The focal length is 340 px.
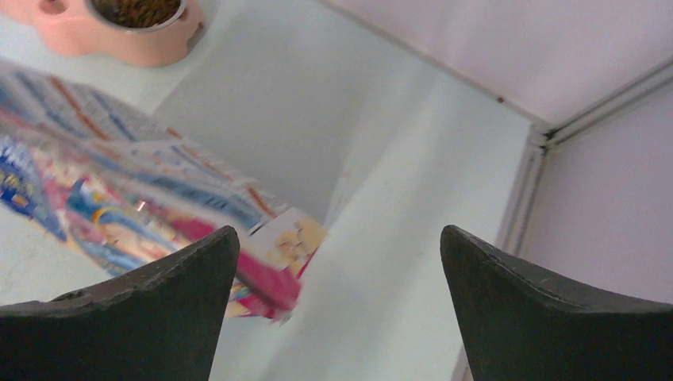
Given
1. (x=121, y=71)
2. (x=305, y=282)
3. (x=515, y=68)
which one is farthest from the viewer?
(x=515, y=68)

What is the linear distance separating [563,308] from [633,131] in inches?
22.38

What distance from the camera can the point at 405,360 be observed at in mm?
451

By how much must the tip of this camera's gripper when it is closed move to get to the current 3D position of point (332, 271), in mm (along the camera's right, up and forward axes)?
(-8, -92, 319)

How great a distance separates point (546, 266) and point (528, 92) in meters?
0.302

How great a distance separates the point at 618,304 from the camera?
0.210ft

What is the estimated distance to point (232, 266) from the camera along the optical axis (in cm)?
14.3

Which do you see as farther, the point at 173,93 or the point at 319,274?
the point at 173,93

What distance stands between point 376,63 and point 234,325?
467 mm

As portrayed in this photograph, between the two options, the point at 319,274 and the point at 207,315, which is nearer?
the point at 207,315

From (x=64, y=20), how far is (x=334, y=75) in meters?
0.380

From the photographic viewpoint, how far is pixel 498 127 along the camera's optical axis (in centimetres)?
60.0

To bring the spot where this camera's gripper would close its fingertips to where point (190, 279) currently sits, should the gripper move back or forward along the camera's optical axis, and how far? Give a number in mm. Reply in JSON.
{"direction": "back", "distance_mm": 46}

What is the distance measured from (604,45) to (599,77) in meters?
0.058

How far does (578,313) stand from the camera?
6.2cm

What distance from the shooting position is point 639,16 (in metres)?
0.437

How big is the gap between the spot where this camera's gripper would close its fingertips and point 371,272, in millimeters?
345

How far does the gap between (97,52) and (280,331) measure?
18.98 inches

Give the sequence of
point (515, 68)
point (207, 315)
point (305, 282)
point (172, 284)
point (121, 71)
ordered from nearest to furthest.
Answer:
point (172, 284) < point (207, 315) < point (305, 282) < point (121, 71) < point (515, 68)

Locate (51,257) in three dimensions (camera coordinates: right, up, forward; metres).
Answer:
(-0.350, -0.081, 0.410)

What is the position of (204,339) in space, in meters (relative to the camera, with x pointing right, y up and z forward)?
(-0.045, -0.049, 0.113)

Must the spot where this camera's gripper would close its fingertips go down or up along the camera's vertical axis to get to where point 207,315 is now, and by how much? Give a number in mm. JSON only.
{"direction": "down", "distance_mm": 25}

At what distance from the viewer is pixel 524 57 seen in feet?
1.800

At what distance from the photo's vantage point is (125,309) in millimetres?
73

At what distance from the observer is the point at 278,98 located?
0.536 meters

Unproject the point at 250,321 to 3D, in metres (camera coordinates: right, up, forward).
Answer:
(-0.113, -0.165, 0.431)

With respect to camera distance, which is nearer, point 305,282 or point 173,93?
point 305,282
